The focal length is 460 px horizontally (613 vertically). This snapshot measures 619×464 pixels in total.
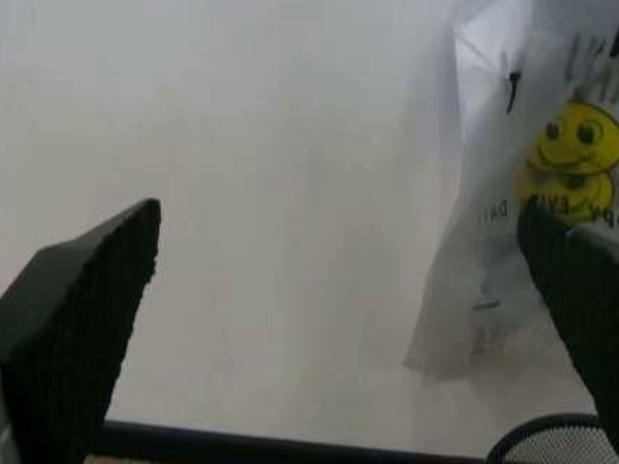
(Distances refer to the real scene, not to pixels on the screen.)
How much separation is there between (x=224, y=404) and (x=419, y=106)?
0.405 m

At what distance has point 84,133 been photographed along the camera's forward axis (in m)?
0.560

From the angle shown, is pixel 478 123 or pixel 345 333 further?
pixel 345 333

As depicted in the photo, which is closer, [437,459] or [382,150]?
[382,150]

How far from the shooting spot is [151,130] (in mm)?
550

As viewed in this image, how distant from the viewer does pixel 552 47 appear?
462mm

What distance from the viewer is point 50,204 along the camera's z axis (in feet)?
1.944

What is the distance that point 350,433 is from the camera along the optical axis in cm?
65.6

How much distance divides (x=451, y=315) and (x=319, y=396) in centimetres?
22.8

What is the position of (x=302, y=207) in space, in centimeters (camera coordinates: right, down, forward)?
(-0.9, -2.3, 56.2)

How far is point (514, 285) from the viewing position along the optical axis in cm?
52.1

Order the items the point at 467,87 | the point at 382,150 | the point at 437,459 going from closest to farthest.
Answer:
the point at 467,87, the point at 382,150, the point at 437,459

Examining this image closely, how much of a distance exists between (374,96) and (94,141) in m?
0.342

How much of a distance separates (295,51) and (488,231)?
0.827ft

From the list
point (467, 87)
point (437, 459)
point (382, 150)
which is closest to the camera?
point (467, 87)

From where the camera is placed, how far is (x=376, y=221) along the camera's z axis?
560mm

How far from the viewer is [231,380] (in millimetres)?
648

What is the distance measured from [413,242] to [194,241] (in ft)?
0.899

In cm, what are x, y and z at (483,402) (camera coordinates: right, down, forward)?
(23.0, 16.8, 62.2)

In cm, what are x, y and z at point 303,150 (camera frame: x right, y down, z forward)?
(-0.7, -7.2, 54.1)

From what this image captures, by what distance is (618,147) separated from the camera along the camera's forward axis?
0.471m

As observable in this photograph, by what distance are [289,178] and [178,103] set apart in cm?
14.6
